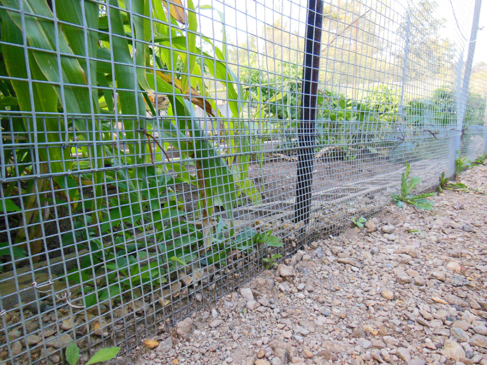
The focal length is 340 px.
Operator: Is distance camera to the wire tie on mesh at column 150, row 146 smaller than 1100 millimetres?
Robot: yes
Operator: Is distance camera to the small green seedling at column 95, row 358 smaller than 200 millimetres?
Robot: no
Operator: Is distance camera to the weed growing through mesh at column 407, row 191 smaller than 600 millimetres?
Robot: no
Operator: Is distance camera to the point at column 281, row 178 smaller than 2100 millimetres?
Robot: yes
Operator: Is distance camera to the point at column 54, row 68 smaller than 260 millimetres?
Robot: no
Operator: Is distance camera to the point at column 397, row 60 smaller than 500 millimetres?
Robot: no
